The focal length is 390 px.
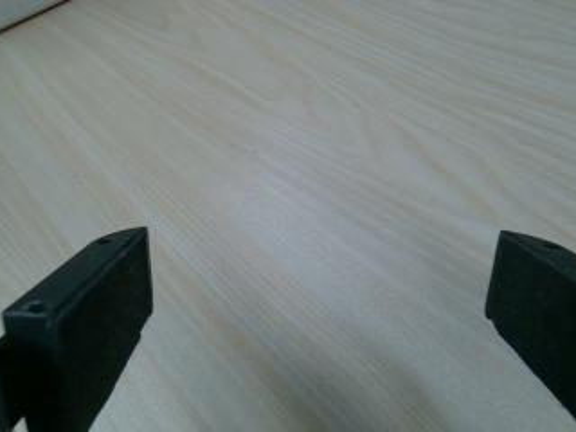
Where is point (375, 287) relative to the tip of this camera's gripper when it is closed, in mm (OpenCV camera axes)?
(26, 21, 37)

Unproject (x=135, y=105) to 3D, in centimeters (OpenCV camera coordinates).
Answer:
(-8.7, -6.4, 22.2)

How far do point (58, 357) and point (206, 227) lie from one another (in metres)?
0.112

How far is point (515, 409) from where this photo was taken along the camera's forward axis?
0.402 ft

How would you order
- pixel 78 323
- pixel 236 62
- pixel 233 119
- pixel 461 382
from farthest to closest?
1. pixel 236 62
2. pixel 233 119
3. pixel 461 382
4. pixel 78 323

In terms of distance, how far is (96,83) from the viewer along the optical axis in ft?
0.779

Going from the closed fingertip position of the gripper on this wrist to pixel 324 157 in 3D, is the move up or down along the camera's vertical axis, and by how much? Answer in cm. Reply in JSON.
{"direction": "up", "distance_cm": 3.4}

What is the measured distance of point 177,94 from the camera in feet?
0.735

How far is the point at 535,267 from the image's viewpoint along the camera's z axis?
76 mm

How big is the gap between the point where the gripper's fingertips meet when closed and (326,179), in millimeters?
72

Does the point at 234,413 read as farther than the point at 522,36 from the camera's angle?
No

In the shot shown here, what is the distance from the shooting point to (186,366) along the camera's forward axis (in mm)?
138

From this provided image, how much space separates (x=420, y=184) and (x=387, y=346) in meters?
0.074

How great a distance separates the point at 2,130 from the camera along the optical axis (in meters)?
0.221

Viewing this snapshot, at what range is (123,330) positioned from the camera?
0.266 feet

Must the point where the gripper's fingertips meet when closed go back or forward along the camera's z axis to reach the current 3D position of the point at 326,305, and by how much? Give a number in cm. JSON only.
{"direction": "forward", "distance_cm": 3.4}

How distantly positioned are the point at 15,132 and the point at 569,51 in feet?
1.025

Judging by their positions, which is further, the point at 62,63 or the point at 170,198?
the point at 62,63

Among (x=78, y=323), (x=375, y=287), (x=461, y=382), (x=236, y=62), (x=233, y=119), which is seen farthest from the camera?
(x=236, y=62)

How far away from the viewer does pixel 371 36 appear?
9.37 inches

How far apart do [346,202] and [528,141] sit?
0.298 ft

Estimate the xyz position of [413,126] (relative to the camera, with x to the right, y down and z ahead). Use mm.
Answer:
(61, -44, 193)

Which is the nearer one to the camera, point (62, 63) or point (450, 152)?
point (450, 152)

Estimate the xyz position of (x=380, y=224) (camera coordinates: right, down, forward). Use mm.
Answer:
(39, 3, 164)

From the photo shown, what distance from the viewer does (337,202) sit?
172 mm

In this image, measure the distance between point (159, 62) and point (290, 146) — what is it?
0.115 m

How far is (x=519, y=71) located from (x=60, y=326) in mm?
237
